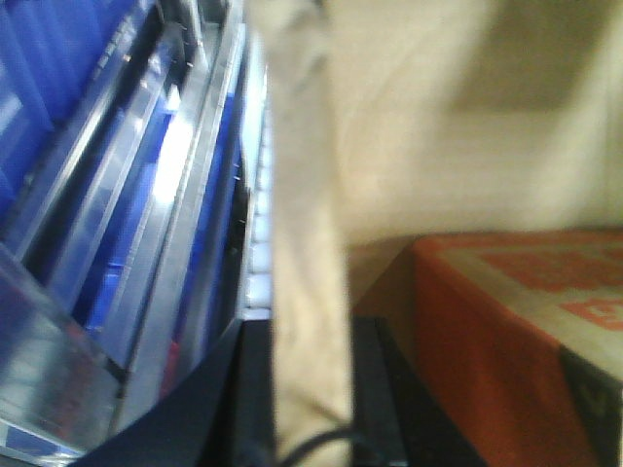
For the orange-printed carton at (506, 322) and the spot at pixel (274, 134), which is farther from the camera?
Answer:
The orange-printed carton at (506, 322)
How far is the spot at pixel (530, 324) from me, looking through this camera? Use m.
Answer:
~0.159 m
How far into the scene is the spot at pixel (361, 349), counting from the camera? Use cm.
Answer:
~9.1 cm
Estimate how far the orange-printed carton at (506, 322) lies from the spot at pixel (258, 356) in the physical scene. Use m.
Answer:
~0.113 m
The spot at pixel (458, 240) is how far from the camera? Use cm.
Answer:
~24.9 cm
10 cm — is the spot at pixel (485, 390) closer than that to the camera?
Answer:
No
